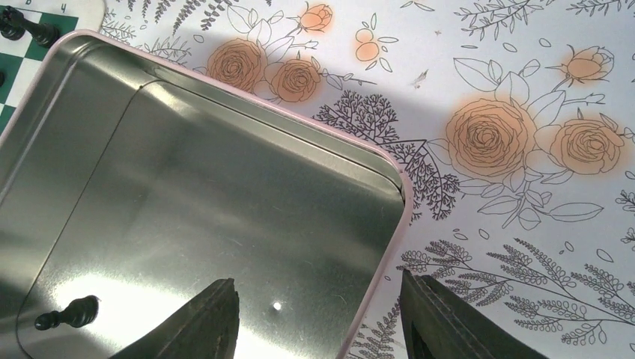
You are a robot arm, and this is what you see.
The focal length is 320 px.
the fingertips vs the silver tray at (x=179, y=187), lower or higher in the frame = lower
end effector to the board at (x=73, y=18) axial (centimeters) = 18.3
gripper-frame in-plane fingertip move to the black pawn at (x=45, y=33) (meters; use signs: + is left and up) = [0.204, 0.070]
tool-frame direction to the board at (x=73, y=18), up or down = up
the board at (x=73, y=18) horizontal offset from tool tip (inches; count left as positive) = 7.3
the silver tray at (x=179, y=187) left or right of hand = left
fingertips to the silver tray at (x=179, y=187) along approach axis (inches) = 3.7
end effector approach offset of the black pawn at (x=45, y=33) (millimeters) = 176
